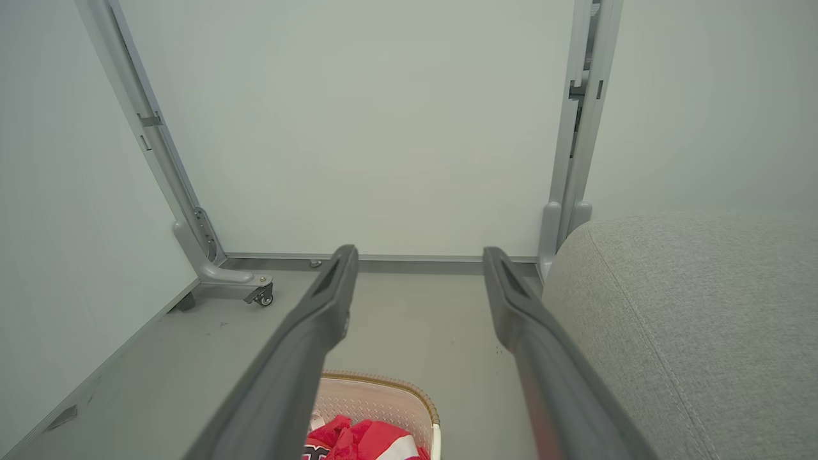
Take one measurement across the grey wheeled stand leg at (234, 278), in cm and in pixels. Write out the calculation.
Real size ≈ 26.2 cm
Edge pixels: (180, 244), (270, 302)
Size in the image = sqrt((270 - 180)^2 + (302 - 244)^2) = 107 px
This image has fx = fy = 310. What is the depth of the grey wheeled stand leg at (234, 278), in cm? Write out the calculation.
Distance = focal length * real size / size in the image = 310 * 26.2 / 107 = 75.9 cm
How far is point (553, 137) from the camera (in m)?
0.646
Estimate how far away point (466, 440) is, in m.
0.498
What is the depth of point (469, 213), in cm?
75.6
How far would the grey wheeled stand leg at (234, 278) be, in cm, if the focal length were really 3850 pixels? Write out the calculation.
Distance = focal length * real size / size in the image = 3850 * 26.2 / 107 = 942.7 cm
